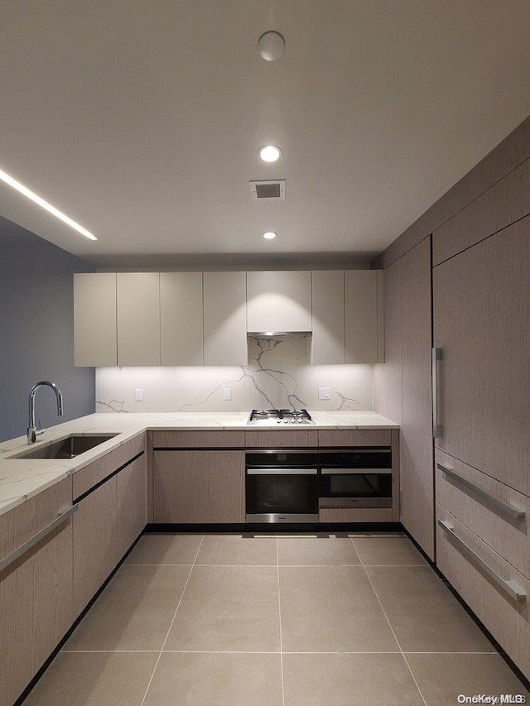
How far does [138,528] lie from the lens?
290 cm

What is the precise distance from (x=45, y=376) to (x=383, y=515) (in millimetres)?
3191

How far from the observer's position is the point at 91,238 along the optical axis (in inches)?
121

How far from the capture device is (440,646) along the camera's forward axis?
1865 millimetres

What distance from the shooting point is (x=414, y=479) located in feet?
9.11

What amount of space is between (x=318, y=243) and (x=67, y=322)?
8.15ft

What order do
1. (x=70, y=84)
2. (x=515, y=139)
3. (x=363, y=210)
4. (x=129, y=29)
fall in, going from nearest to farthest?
(x=129, y=29), (x=70, y=84), (x=515, y=139), (x=363, y=210)

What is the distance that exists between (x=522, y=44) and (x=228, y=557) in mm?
3144

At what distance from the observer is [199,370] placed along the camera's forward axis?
379 centimetres

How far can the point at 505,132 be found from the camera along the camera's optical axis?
5.39 feet

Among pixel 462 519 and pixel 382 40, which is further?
pixel 462 519

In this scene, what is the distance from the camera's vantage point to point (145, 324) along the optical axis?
344cm

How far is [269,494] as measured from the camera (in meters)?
3.10

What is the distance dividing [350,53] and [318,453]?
2652mm

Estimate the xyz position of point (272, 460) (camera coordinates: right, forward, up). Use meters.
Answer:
(0.07, 3.12, -0.92)

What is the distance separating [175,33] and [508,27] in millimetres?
1030

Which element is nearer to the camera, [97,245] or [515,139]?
[515,139]

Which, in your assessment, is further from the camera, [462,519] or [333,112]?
[462,519]

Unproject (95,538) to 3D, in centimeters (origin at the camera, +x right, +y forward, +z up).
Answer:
(-100, 218, -110)

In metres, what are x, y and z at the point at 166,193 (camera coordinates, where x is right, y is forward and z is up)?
(-0.60, 2.24, 0.98)

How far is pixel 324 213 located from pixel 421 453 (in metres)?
1.85

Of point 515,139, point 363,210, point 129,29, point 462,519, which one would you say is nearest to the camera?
point 129,29

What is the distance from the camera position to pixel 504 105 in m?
1.48
